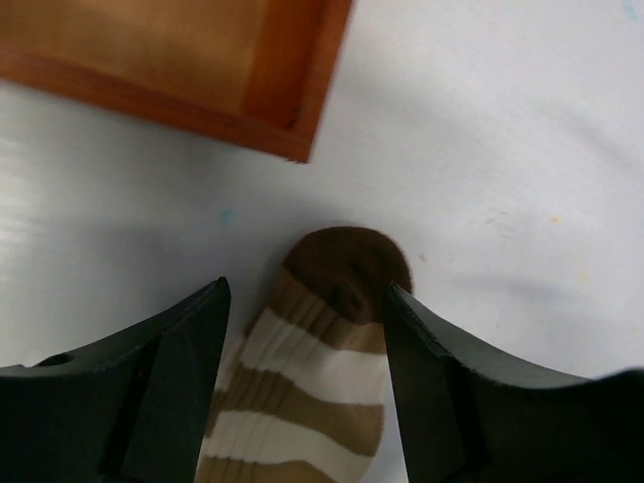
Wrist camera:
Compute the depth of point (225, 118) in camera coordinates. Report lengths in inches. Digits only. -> 3.4
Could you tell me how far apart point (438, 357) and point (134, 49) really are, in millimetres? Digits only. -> 117
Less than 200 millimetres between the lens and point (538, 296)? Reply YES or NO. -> NO
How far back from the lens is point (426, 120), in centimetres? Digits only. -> 17.3
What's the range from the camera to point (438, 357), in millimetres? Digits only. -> 82
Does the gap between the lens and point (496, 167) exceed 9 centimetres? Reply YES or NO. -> YES
